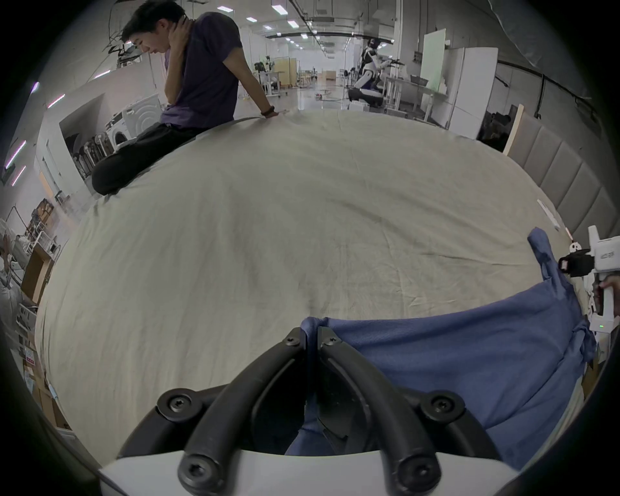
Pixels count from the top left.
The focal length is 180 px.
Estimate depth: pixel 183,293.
About 0.177 metres
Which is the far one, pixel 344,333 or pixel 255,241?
Pixel 255,241
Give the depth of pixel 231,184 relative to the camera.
About 0.294 metres
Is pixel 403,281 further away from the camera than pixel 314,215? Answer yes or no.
No
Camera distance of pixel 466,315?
About 0.130 metres
